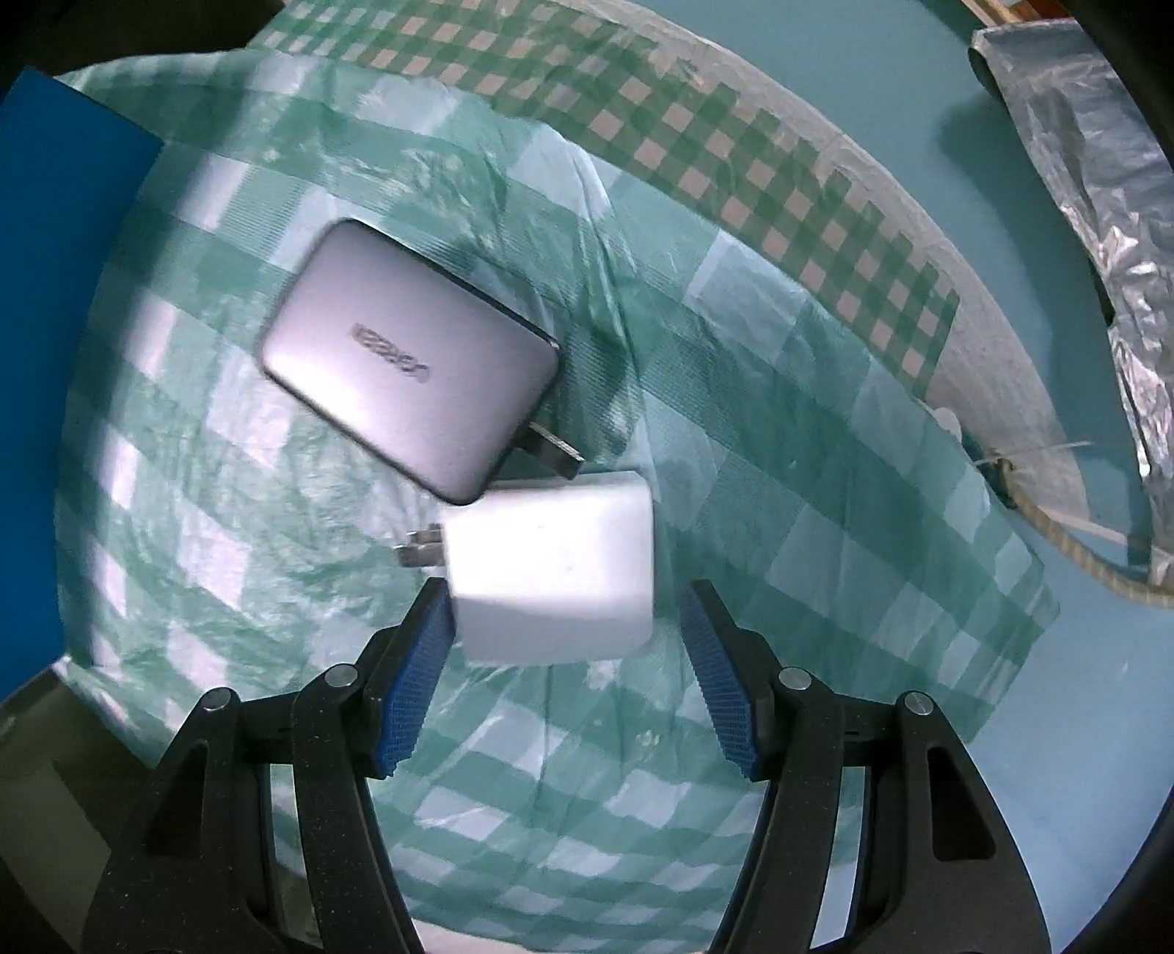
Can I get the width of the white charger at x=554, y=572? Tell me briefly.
Looks like 51 mm.
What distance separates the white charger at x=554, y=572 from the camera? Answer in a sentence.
The white charger at x=554, y=572 sits about 107 mm away.
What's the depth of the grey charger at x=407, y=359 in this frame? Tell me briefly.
Looks like 87 mm.
